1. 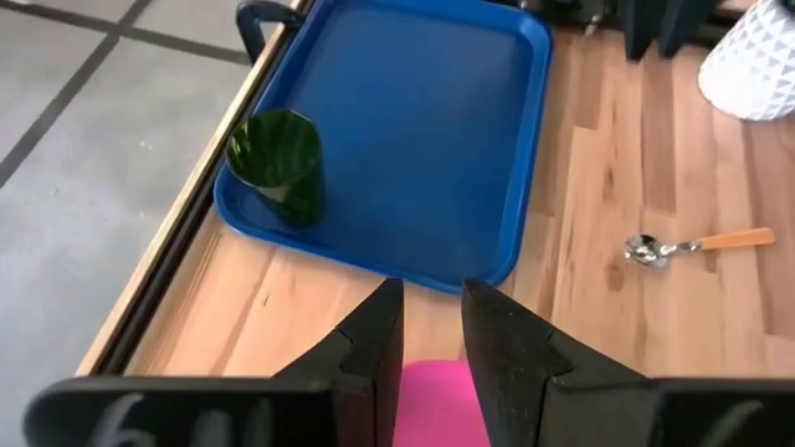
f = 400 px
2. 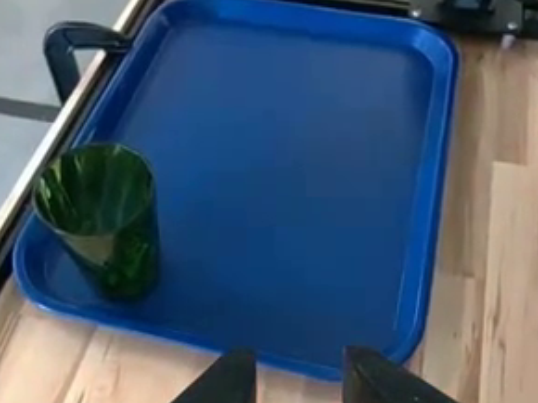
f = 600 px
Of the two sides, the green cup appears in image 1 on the left.
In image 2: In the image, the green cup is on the left.
